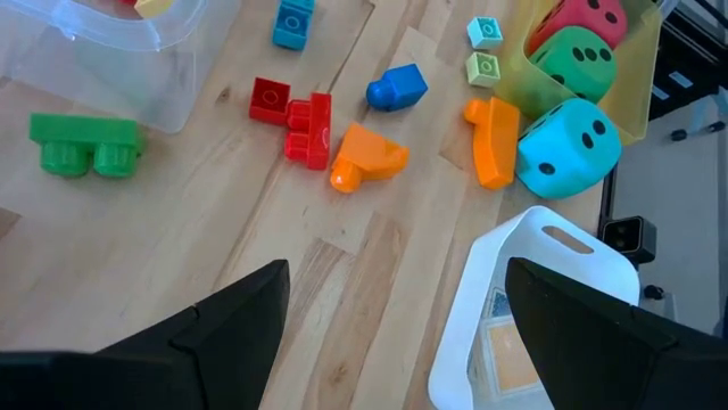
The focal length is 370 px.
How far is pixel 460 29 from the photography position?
46.6cm

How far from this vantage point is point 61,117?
10.23 inches

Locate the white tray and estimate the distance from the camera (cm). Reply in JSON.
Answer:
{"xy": [482, 280], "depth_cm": 32.5}

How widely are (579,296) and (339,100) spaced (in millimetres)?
334

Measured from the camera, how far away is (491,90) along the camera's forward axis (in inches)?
17.86

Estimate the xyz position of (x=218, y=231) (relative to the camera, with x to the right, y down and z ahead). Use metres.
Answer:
(-0.123, 0.019, 0.304)

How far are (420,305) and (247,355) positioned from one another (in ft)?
0.936

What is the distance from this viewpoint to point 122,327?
26.4cm

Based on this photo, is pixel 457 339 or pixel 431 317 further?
pixel 431 317

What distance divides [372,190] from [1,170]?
0.288 m

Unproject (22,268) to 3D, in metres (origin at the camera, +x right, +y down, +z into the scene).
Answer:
(-0.240, 0.042, 0.254)

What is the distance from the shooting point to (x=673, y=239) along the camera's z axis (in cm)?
179.7

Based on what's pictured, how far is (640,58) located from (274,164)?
1.638 feet

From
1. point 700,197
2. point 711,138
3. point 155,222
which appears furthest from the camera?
point 711,138

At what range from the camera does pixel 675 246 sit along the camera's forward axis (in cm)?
178.4

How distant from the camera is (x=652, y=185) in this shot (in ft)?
6.079

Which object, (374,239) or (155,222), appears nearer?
(155,222)

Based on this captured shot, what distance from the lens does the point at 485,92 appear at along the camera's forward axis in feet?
1.475
